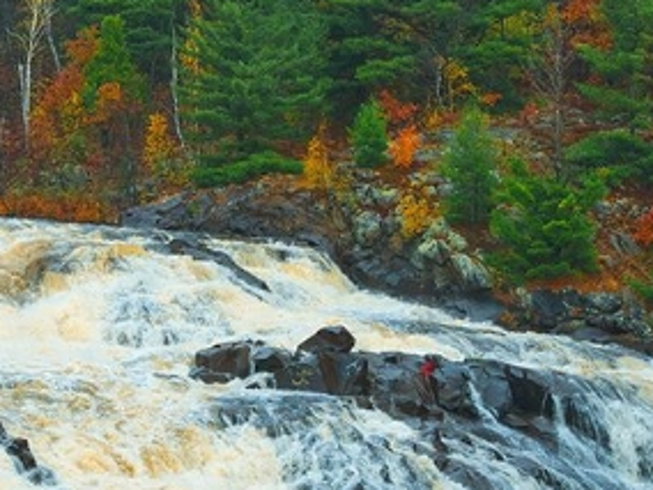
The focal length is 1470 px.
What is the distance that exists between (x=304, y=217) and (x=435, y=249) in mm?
5279

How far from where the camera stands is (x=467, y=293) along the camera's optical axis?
153 ft

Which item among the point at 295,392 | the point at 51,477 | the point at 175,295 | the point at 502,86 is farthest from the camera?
the point at 502,86

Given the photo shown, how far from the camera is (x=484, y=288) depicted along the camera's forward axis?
46534 mm

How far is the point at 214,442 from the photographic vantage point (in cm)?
2929

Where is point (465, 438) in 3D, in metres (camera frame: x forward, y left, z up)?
(31.71, -2.90, -4.07)

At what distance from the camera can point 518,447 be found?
105 ft

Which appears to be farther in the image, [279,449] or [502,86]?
[502,86]

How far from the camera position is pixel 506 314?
45487 mm

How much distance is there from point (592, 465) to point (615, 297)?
12.7m

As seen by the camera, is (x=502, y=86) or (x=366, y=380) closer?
(x=366, y=380)

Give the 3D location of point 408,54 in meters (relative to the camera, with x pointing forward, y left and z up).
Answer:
(56.10, -3.06, 7.23)

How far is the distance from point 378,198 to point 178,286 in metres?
11.7

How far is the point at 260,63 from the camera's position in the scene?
5279 centimetres

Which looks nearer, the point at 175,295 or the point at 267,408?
the point at 267,408

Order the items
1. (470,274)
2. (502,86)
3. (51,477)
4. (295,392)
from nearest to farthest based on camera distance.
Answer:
(51,477) < (295,392) < (470,274) < (502,86)

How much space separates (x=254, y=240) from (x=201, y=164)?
553 cm

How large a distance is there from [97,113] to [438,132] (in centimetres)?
1376

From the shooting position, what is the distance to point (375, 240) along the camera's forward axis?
49016mm

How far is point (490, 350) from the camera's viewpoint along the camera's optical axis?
39.3 meters

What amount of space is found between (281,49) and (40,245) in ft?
48.9

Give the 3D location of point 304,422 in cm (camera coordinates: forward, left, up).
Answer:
(3033, 46, -362)

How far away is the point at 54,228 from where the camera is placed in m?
47.4
